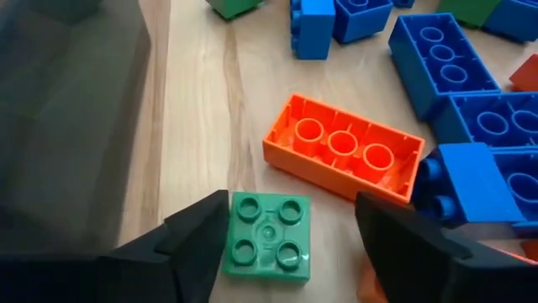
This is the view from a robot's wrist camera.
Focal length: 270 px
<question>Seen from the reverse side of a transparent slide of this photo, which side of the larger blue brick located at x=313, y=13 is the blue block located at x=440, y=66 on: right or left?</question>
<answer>left</answer>
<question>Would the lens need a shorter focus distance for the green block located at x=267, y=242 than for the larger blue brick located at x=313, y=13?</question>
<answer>yes</answer>
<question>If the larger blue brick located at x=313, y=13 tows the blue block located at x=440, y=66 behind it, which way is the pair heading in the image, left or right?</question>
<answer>left</answer>
